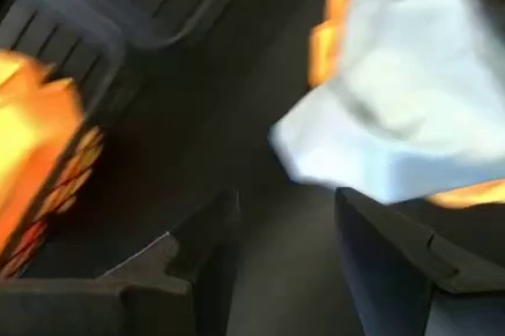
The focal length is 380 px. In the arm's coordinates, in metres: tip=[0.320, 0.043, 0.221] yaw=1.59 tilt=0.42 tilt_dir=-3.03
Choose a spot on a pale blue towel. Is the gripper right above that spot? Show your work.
Pale blue towel: at (420, 99)
Where the gripper would land: (277, 176)
Error right in the picture ~ 0.093 m
Error up in the picture ~ 0.053 m
Picture right, in the arm's axes = (cos(yaw), sin(yaw)) = (cos(1.59), sin(1.59)) = (-0.019, 1.000)
Picture up, in the arm's axes = (-sin(yaw), cos(yaw)) = (-1.000, -0.019)
Move = error right * picture right + error up * picture up = 0.093 * (-0.019, 1.000) + 0.053 * (-1.000, -0.019) = (-0.055, 0.092) m
Target = tip + move = (0.320, 0.043) + (-0.055, 0.092) = (0.265, 0.135) m
Distance to move = sqrt((-0.055)**2 + 0.092**2) = 0.107 m
Lined up (within 0.02 m)? 0.107 >= 0.02, so no
